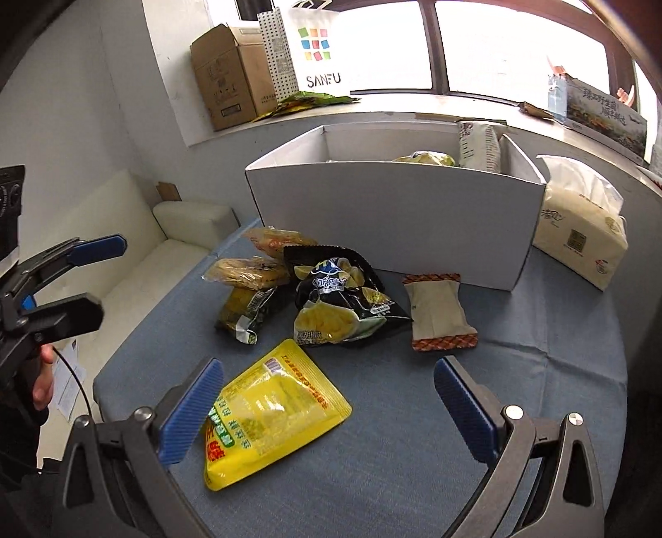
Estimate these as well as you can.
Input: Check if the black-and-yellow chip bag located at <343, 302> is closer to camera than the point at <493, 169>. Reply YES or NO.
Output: YES
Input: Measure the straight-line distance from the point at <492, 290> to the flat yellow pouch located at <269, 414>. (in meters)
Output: 0.234 m
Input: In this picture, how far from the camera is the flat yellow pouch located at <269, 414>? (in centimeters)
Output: 16.7 cm
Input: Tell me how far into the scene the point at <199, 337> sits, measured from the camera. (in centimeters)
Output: 25.1 cm
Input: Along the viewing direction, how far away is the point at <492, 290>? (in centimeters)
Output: 21.8 cm
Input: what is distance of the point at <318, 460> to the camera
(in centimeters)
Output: 15.0 cm
